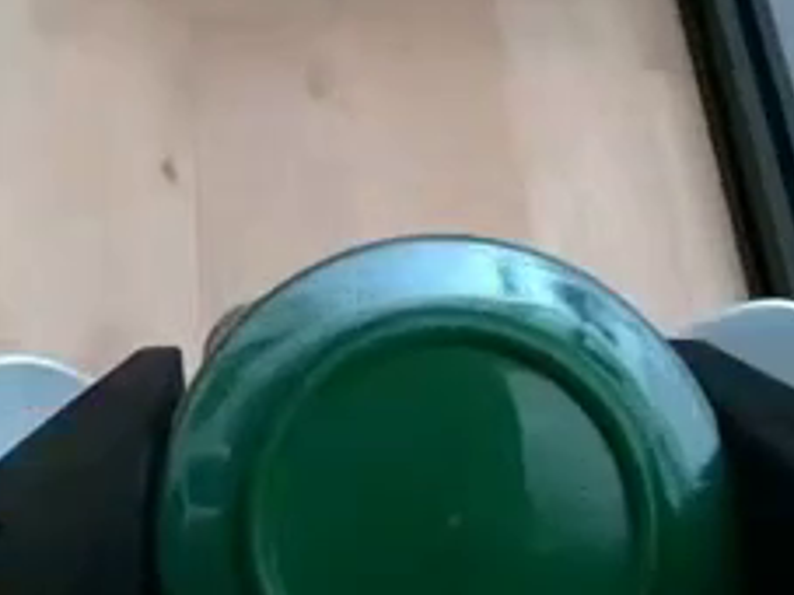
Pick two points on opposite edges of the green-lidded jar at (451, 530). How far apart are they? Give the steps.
True span ≈ 4.4 cm
Edges: (159, 530), (732, 530)
Span in the image = 732 - 159 = 573 px
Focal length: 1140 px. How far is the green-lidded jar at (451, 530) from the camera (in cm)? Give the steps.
Depth = focal length * true span / span in the image = 1140 * 4.4 / 573 = 8.8 cm
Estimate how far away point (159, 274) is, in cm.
30.3
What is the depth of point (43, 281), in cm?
29.6
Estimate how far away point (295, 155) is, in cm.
32.7
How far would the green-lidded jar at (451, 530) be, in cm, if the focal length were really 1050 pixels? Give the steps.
Depth = focal length * true span / span in the image = 1050 * 4.4 / 573 = 8.1 cm
